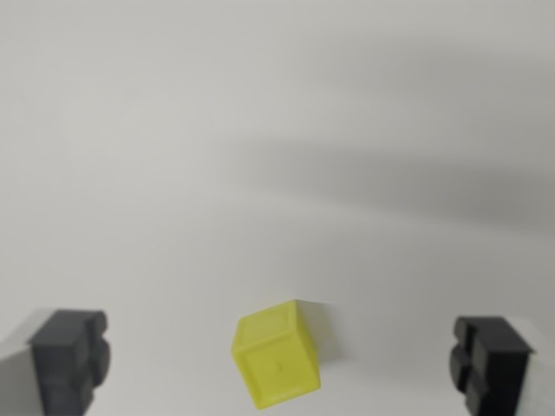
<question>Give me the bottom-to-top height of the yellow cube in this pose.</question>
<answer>5.3 centimetres.</answer>
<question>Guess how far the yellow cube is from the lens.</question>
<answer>33.5 centimetres.</answer>
